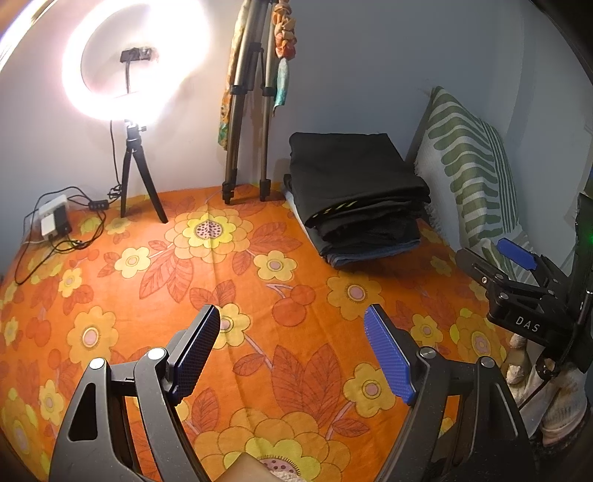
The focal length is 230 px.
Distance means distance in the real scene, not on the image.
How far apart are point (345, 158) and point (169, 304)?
1.351ft

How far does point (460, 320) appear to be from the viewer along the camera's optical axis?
1.086 feet

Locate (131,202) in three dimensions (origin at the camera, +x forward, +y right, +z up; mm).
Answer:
(453, -394, 104)

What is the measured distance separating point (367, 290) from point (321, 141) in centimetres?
30.6

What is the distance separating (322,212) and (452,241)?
0.487m

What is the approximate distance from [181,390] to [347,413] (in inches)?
9.07

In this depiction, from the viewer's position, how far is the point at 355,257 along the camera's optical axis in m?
0.387

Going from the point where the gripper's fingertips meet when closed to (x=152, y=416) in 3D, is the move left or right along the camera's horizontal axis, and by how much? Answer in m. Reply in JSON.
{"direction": "left", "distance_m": 0.039}

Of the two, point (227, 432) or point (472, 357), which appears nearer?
point (227, 432)

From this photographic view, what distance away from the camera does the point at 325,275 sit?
14.71 inches

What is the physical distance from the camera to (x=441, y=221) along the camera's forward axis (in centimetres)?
57.7

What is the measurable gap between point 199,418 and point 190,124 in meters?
0.532

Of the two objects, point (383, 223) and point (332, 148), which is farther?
point (332, 148)

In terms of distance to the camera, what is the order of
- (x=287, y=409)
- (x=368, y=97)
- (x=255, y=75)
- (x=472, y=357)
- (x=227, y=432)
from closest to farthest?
(x=227, y=432) < (x=287, y=409) < (x=472, y=357) < (x=255, y=75) < (x=368, y=97)

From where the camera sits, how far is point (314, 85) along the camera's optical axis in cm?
45.6

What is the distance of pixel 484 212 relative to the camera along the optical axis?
47.0cm

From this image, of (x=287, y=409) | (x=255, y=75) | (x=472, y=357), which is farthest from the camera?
(x=255, y=75)

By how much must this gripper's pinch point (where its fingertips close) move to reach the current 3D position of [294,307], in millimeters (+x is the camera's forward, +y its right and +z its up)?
(187, 4, -54)

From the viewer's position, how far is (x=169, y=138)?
1.388 feet

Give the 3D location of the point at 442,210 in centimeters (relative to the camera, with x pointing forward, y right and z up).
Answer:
(57.4, 45.2, 10.4)

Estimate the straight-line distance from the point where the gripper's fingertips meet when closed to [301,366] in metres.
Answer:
0.165

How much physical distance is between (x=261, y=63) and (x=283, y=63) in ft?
0.149

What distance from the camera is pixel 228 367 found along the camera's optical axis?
0.766 feet

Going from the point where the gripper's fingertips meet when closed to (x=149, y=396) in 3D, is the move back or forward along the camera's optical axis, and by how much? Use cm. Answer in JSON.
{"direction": "back", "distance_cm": 8.3}

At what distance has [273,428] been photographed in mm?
186

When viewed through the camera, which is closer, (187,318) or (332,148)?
(187,318)

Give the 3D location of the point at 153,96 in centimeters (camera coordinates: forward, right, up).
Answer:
(34.0, -29.3, 31.5)
